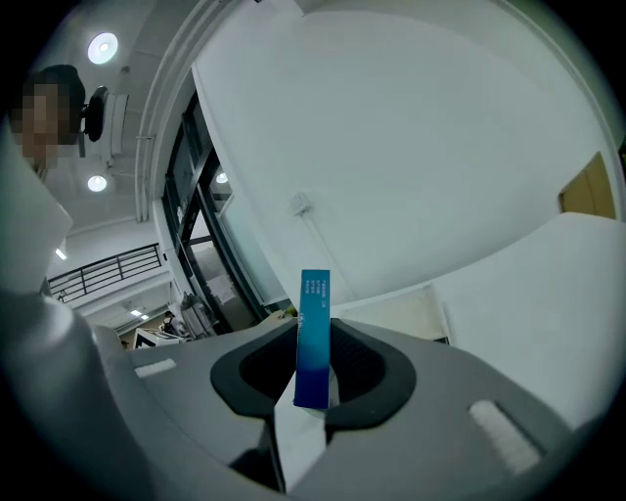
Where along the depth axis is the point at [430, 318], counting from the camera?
Measured from the camera, the point at [430, 318] is 187 millimetres away.

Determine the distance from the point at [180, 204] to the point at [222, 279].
Taking depth into account, the point at [180, 204] and the point at [222, 279] are 2050 millimetres apart.

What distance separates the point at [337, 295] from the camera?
The scene depth at the point at [337, 295] is 703 millimetres.

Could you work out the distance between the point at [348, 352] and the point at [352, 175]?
Taking depth into account, the point at [348, 352] and the point at [352, 175] are 592 millimetres apart.

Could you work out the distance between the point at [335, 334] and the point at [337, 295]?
The 3D distance between the point at [335, 334] and the point at [337, 295] comes to 644 millimetres.

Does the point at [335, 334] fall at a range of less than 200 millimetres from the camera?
yes

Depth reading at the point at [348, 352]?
By my estimate, the point at [348, 352] is 78 millimetres from the camera.

